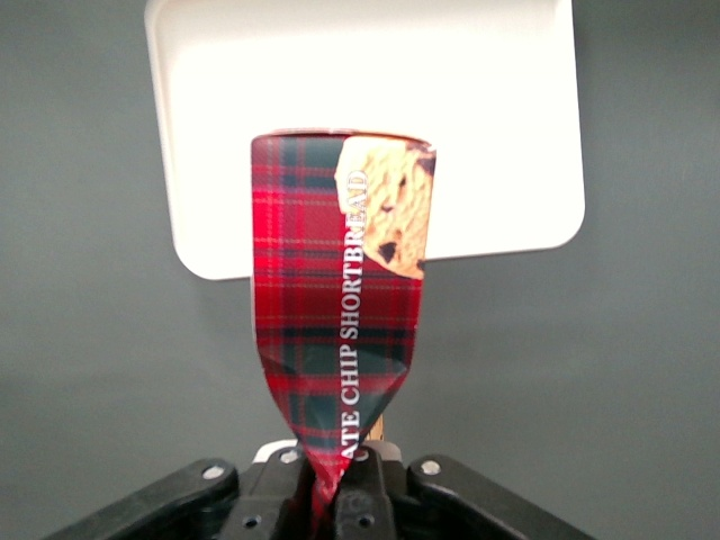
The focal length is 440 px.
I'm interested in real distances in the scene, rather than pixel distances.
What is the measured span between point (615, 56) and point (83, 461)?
2.017 feet

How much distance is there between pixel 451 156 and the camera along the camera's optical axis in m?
0.391

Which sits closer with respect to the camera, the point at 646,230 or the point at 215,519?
the point at 215,519

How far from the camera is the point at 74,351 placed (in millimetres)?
407

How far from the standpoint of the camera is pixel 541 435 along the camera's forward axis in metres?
0.419

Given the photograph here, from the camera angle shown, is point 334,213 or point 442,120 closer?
point 334,213

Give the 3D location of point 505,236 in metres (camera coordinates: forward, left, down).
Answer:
(0.396, -0.129, -0.036)

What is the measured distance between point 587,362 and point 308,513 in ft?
1.228

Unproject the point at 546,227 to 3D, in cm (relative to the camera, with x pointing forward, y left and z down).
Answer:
(39.5, -16.6, -4.4)

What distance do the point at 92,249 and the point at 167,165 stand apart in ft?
0.345

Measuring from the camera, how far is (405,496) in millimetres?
106

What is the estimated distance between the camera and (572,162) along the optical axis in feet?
1.266

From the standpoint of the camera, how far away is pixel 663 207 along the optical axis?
39.0 centimetres

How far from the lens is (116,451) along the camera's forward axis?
41.7cm

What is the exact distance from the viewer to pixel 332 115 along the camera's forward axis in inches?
15.12

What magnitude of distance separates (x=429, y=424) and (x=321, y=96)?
12.58 inches

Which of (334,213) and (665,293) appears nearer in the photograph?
(334,213)

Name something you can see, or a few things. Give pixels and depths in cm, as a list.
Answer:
- cream-white tray (360, 91): 38.4 cm
- red cookie box (339, 282): 10.5 cm
